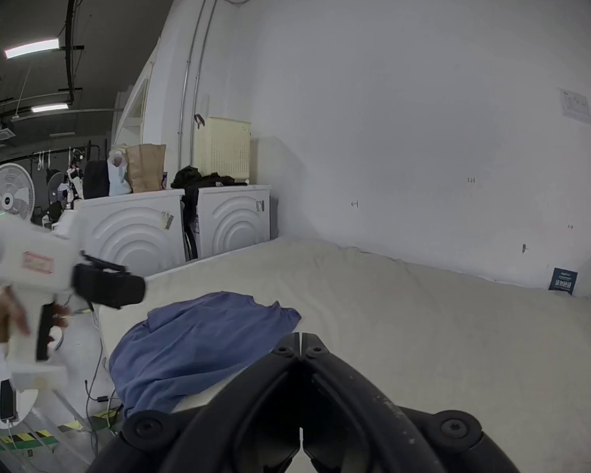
By my estimate, the spot at pixel (124, 169) is 0.830 m from the camera.
The spot at pixel (425, 263) sits 1.034 m from the camera.
From the lens, the spot at pixel (351, 137) is about 1.199 m away.
The straight-line distance between the spot at pixel (195, 191) and the spot at pixel (430, 65) is 1.445 m.
